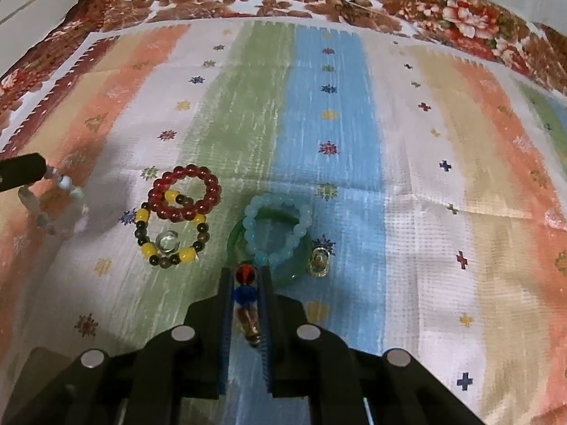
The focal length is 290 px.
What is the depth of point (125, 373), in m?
0.06
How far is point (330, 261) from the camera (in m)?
0.24
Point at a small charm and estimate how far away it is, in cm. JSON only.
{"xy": [319, 265], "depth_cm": 23.8}
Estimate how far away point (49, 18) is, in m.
0.69
